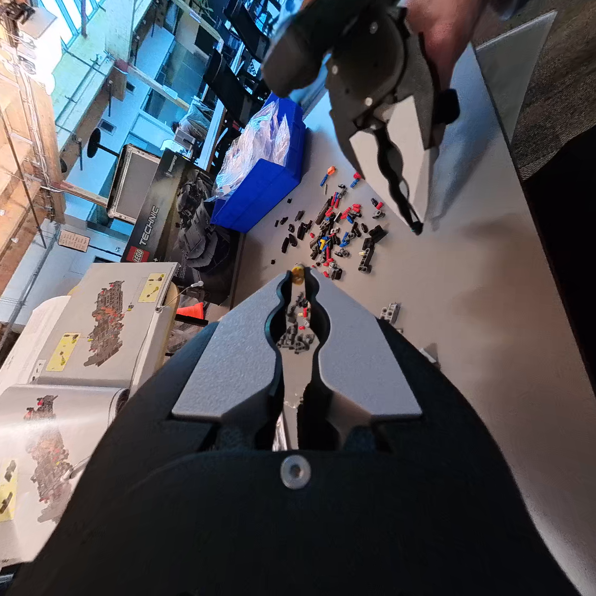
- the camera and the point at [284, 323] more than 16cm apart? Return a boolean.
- false
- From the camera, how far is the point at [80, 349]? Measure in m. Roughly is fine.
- I'd estimate 0.42m.
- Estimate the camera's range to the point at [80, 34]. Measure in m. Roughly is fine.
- 4.69m from the camera.
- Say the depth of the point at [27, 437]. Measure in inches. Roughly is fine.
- It's roughly 14in from the lens.
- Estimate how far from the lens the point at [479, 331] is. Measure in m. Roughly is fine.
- Around 0.20m.
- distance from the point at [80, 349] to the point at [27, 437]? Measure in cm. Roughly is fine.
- They're about 13cm apart.
